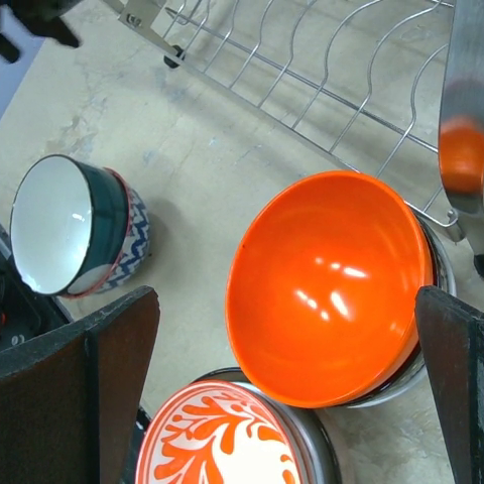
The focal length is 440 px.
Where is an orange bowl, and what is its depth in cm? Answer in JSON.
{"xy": [332, 262], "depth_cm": 23.9}
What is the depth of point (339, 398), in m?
0.181
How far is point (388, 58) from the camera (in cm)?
33.5
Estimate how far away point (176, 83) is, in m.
0.453
